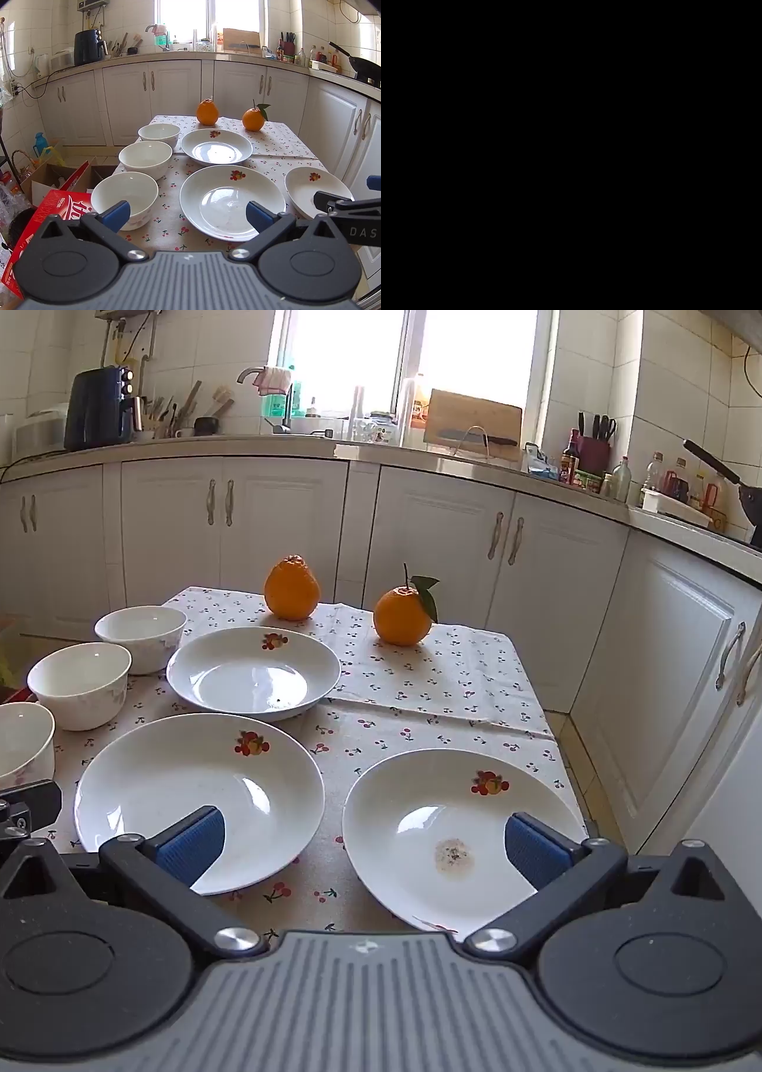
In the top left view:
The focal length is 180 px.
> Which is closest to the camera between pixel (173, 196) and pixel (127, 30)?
Pixel (173, 196)
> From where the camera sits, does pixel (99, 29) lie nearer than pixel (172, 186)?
No
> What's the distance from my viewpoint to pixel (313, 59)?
106.3 centimeters
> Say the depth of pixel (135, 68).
111.0 centimeters
